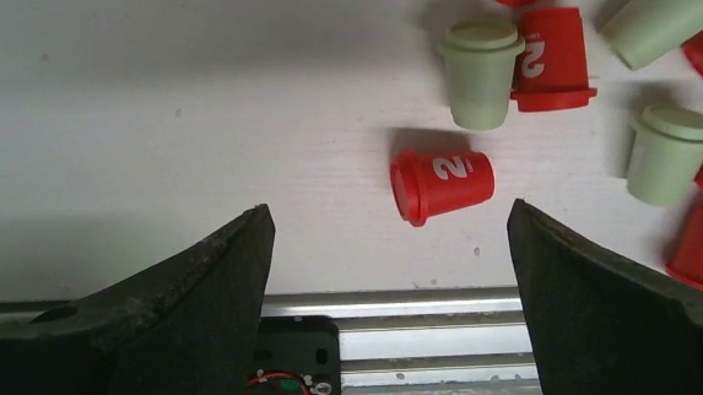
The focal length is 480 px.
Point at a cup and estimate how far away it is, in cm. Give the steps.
Pixel: (479, 50)
Endpoints: (482, 21), (482, 129)
Size in the image = 129 - 21 = 108 px
Actual size: about 4.7 cm
Distance = focal length * actual size / size in the image = 480 * 4.7 / 108 = 20.9 cm
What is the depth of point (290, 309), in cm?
26.8
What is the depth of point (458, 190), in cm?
21.8
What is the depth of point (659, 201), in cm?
23.0
